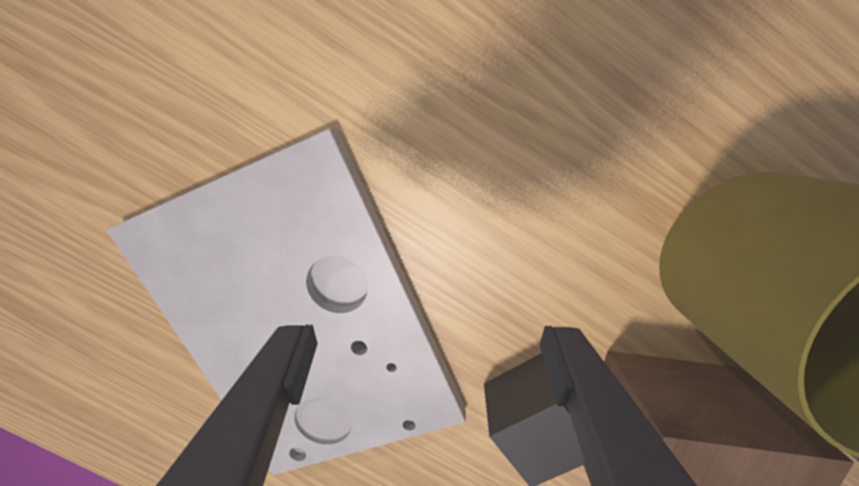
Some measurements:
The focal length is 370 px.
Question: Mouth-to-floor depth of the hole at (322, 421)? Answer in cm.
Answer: 0.3

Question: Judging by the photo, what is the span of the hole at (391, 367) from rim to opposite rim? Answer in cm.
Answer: 0.6

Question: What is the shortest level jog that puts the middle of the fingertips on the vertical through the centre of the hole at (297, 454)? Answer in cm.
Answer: 17.8

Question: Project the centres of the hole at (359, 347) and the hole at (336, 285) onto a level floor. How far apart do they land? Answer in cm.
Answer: 4.0

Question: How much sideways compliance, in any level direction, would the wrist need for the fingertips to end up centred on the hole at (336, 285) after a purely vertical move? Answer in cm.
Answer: 6.5

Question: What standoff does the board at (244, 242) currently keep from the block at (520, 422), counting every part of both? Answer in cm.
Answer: 1.7

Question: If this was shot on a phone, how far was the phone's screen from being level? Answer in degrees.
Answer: 19

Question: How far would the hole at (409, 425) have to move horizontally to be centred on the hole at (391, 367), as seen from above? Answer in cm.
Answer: 4.2

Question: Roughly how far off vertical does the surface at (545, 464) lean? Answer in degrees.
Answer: 90

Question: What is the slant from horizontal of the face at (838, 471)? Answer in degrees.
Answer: 0

